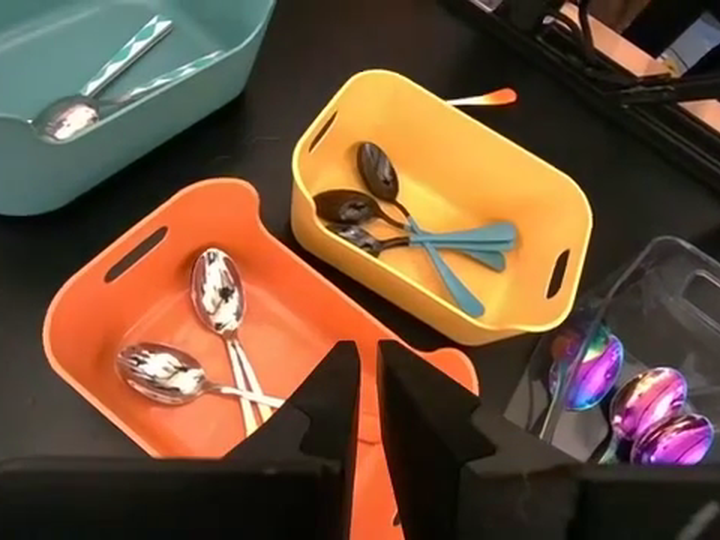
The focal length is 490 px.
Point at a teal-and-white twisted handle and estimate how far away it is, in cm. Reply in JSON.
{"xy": [156, 29], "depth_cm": 42.2}
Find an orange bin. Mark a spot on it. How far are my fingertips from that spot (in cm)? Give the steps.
Where the fingertips would meet: pixel (364, 359), depth ≈ 11.0 cm
Orange bin: pixel (473, 179), depth ≈ 39.5 cm
Ahead = object depth - fingertip depth = 39.5 - 11.0 = 28.5 cm
Right of the fingertips ≈ 11.5 cm
Down from the fingertips ≈ -9.7 cm
Distance = sqrt(ahead^2 + right^2 + down^2) = sqrt(28.5^2 + 11.5^2 + (-9.7)^2) = 32.2 cm
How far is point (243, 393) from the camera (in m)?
0.30
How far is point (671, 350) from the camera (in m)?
0.39
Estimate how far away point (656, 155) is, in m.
0.55
